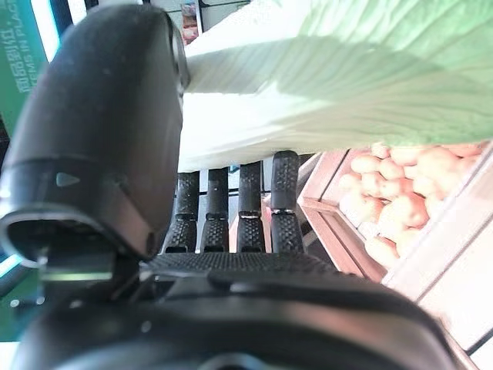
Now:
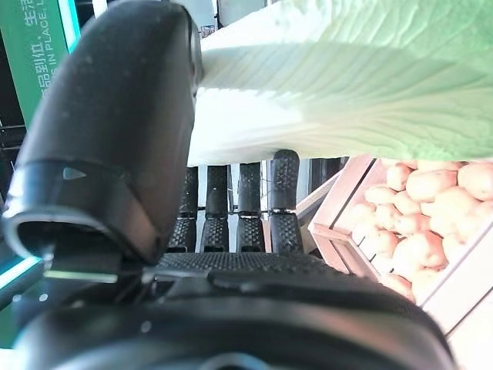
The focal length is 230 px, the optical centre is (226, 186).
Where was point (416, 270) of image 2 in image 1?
[400, 231]
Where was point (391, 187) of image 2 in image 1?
[376, 155]
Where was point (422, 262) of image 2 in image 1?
[406, 222]
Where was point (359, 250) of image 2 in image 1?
[346, 219]
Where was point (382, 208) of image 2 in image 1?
[367, 176]
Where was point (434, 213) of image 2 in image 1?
[416, 175]
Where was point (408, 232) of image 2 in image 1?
[393, 195]
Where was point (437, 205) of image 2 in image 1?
[420, 167]
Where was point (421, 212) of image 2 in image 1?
[405, 176]
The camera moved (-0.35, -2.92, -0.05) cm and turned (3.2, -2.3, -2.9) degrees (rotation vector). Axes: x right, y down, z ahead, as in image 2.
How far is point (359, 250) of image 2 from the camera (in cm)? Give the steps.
In image 1: (346, 219)
Lens distortion: small
Corrected for the turn = (346, 219) rotated by (-3.2, 2.3, 2.9) degrees = (357, 240)
Shift in y = 240 - 250 = -10 px
Pixels from centre = 240 - 186 = 54 px
Depth = (focal length * move down - pixels from centre * move ahead) / shift = (230 * (-2.92) - 54 * (-0.05)) / (-10) = (-671.6 - (-2.7)) / (-10) = -668.9 / (-10) = 66.9 cm
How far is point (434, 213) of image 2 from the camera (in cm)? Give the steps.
In image 1: (416, 175)
Lens distortion: small
Corrected for the turn = (416, 175) rotated by (-3.2, 2.3, 2.9) degrees = (432, 198)
Shift in y = 198 - 213 = -15 px
Pixels from centre = 198 - 186 = 12 px
Depth = (focal length * move down - pixels from centre * move ahead) / shift = (230 * (-2.92) - 12 * (-0.05)) / (-15) = (-671.6 - (-0.6)) / (-15) = -671 / (-15) = 44.7 cm
